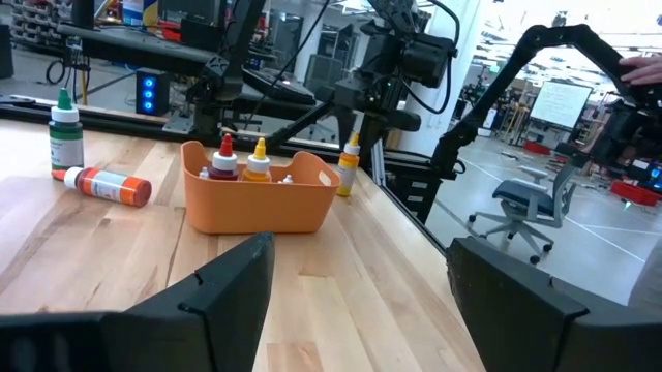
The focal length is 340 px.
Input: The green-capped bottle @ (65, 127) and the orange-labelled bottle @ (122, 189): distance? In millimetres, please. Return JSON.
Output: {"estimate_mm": 123}
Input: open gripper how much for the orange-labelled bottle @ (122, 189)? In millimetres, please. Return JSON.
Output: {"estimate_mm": 35}
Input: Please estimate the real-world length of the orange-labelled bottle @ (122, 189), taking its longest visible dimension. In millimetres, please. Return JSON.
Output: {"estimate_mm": 139}
